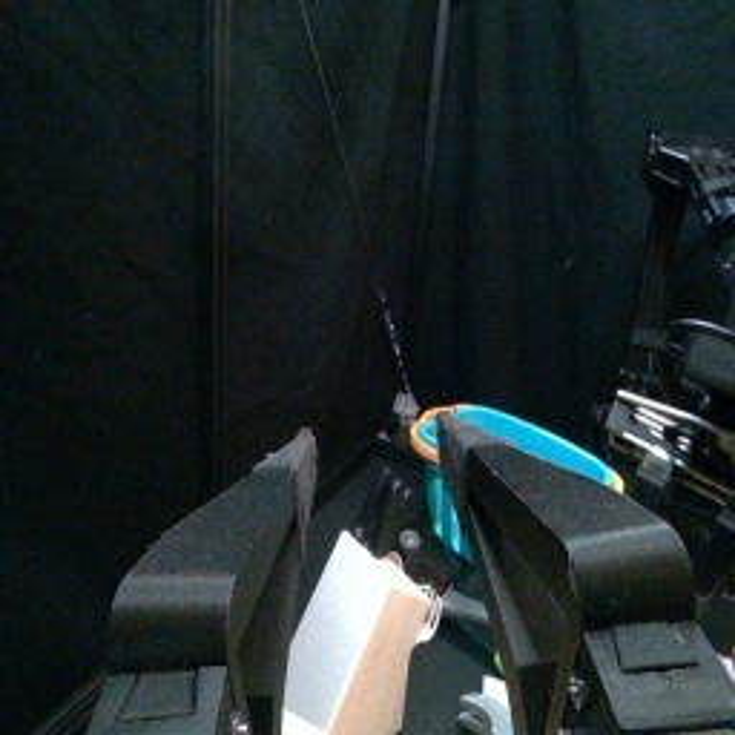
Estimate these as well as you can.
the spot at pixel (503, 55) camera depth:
36.4 inches
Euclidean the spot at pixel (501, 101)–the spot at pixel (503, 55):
2.7 inches
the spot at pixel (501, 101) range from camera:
36.7 inches
